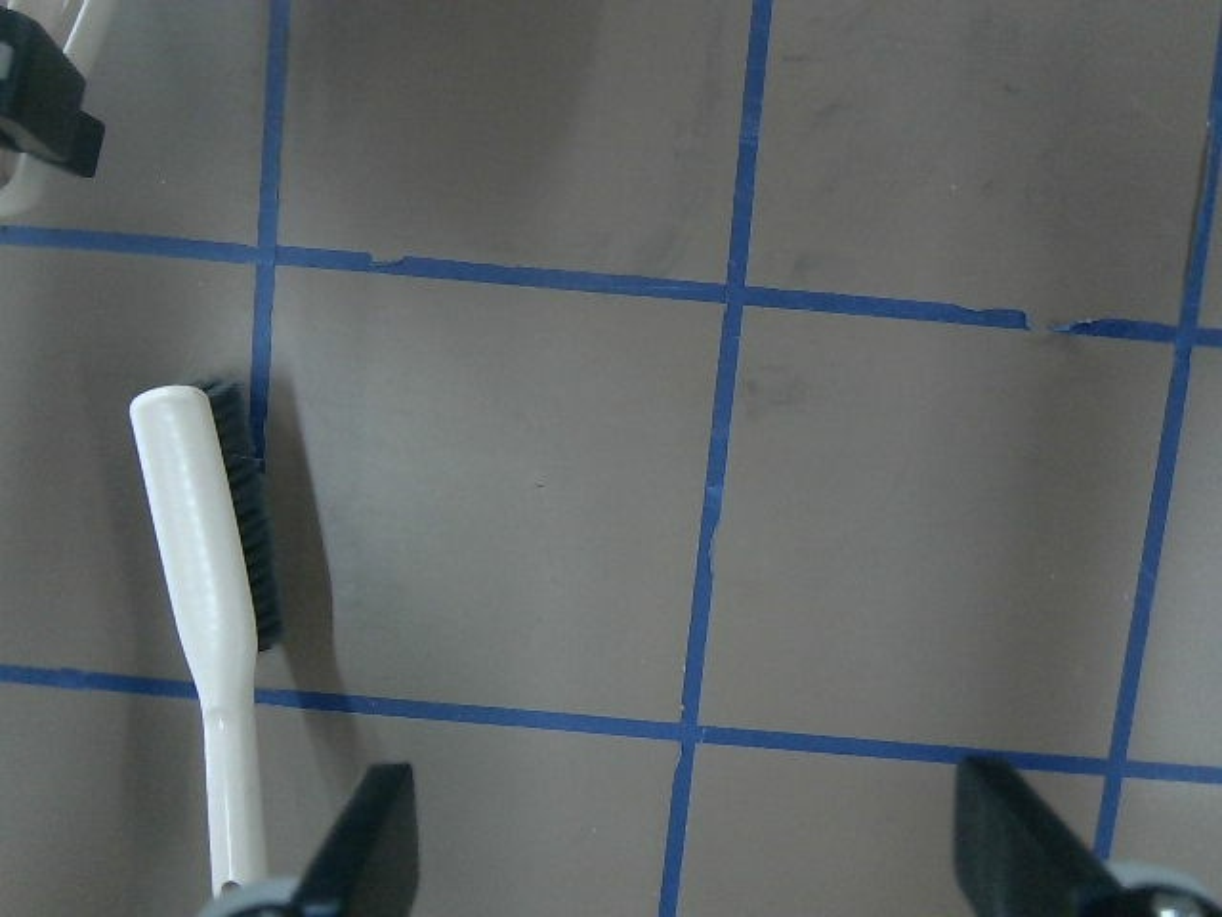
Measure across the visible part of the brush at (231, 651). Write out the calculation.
Real span ≈ 22.8 cm
Endpoints: (185, 386), (265, 846)
Span in pixels = sqrt((265 - 185)^2 + (846 - 386)^2) = 467 px
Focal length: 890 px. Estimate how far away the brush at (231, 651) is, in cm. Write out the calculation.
Distance = focal length * real span / span in pixels = 890 * 22.8 / 467 = 43.5 cm
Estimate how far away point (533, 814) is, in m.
0.494
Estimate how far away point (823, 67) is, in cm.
44.7
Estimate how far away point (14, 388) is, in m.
0.468
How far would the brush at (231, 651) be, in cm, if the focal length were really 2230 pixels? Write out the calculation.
Distance = focal length * real span / span in pixels = 2230 * 22.8 / 467 = 108.9 cm
